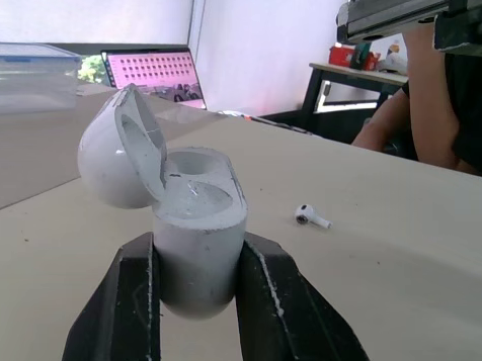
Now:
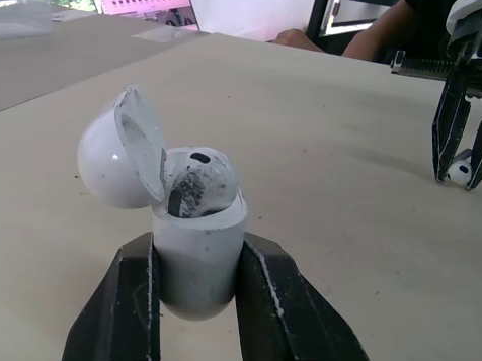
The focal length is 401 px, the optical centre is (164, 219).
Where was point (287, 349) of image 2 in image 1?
on the gripper
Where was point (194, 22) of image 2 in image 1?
[200, 98]
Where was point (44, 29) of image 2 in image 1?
[66, 104]
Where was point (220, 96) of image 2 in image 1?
[249, 188]
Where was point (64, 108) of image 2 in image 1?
hidden
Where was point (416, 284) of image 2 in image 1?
out of view
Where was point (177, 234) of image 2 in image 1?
moved
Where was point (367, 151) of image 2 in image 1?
[405, 258]
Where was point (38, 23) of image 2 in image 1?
[62, 98]
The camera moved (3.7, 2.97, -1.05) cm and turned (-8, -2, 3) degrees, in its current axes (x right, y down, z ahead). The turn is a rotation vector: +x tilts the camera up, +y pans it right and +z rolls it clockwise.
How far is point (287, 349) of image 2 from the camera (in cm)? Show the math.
Same point in image 1: it moves with the camera, so can't triangulate
Depth ≈ 6.1 cm
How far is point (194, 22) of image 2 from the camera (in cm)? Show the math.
Same point in image 1: (200, 98)
Lens distortion: small
Without the rotation = (200, 98) rotated by (8, 2, -3) degrees = (208, 31)
Shift in x = 208 - 194 = 14 px
Pixels from centre = 208 - 164 = 44 px
Depth = (focal length * move right - pixels from centre * move ahead) / shift = (401 * 3.7 - 44 * (-1.05)) / 14 = (1483.7 - (-46.2)) / 14 = 1529.9 / 14 = 109.3 cm
